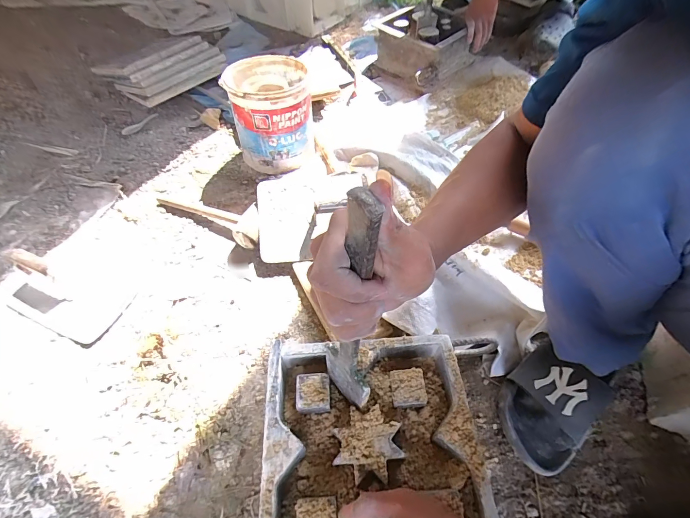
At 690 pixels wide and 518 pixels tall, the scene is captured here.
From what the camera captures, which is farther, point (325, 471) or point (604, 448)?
point (604, 448)

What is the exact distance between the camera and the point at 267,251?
0.626 meters

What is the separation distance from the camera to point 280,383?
0.393 meters

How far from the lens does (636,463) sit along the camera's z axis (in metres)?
0.451

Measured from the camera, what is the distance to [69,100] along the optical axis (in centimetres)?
93.9

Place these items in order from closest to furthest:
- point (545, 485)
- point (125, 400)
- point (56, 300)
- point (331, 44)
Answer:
point (545, 485) < point (125, 400) < point (56, 300) < point (331, 44)

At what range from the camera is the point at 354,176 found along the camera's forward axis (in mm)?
720

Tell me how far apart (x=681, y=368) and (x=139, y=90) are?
1201 millimetres

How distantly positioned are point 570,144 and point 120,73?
106.1cm

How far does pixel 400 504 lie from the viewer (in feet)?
1.007

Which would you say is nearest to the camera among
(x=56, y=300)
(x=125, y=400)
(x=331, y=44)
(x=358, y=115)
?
(x=125, y=400)

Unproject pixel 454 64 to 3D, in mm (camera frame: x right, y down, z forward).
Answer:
(342, -606, 1051)

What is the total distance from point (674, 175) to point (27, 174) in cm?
115.1

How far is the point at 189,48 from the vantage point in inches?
36.30

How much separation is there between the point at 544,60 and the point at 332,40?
68.8cm

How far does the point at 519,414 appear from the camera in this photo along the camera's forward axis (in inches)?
18.79

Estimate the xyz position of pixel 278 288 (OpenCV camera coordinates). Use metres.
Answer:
(-0.123, 0.055, 0.624)

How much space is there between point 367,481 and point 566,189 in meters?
0.334

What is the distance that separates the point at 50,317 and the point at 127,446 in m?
0.287

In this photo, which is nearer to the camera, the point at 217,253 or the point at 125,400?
the point at 125,400

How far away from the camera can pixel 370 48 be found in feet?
3.847

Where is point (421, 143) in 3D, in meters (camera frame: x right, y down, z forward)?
(0.197, -0.297, 0.862)

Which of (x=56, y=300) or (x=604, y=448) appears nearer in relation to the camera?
(x=604, y=448)
